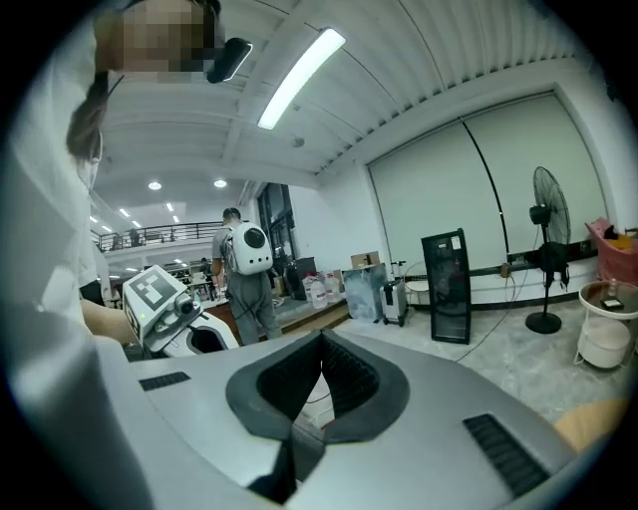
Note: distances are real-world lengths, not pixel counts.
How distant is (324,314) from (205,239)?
6004 mm

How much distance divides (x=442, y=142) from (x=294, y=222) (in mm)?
3895

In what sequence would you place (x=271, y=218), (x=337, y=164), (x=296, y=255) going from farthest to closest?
1. (x=271, y=218)
2. (x=296, y=255)
3. (x=337, y=164)

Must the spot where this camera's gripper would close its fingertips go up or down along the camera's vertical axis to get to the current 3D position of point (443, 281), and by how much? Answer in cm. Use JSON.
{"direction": "down", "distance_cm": 19.8}

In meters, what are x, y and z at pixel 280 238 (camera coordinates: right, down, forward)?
(-1.652, -0.640, 5.679)

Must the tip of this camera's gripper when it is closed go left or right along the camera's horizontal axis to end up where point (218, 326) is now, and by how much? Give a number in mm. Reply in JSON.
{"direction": "left", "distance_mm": 153}

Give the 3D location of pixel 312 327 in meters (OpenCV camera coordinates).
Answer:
(-0.153, 1.083, 2.090)

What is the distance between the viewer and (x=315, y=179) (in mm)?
3242

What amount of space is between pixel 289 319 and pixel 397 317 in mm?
1595

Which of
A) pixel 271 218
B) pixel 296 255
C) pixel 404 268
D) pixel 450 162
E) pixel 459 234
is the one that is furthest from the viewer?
pixel 271 218

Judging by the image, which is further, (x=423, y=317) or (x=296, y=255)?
(x=296, y=255)

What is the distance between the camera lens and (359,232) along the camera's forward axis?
8.969 feet

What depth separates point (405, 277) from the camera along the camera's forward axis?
235.7cm

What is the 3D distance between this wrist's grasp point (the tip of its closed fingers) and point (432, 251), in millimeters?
1534

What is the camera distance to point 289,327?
2.034m

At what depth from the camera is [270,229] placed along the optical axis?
20.493 ft

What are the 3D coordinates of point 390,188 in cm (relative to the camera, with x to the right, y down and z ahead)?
(119.0, -116.9, 237.0)

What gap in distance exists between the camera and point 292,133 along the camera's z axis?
1892 millimetres

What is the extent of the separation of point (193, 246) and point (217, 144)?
17.144 feet

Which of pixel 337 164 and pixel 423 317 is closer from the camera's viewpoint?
pixel 423 317

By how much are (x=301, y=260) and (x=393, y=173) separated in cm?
243.8

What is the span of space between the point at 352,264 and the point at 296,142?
225.3 centimetres

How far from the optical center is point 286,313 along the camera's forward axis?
97.13 inches

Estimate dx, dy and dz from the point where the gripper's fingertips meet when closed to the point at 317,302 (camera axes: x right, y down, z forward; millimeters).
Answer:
(-89, 815, 2532)

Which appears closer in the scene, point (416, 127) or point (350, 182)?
point (416, 127)

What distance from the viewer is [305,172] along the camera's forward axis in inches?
120.79

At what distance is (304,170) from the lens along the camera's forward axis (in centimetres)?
304.3
